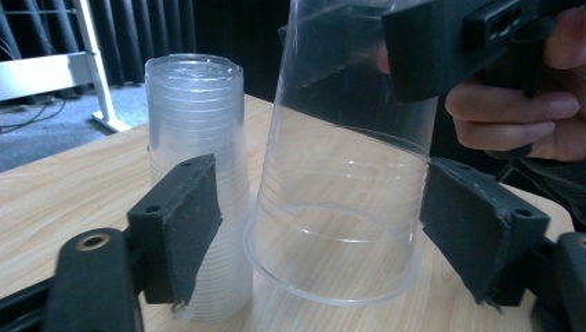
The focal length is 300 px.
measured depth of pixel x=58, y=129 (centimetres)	157.8
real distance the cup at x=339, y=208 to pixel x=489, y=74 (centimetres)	13.0
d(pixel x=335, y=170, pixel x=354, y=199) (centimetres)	0.9
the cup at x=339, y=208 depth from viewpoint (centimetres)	7.8
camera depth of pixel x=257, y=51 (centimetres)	151.4
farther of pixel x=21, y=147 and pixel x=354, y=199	pixel x=21, y=147
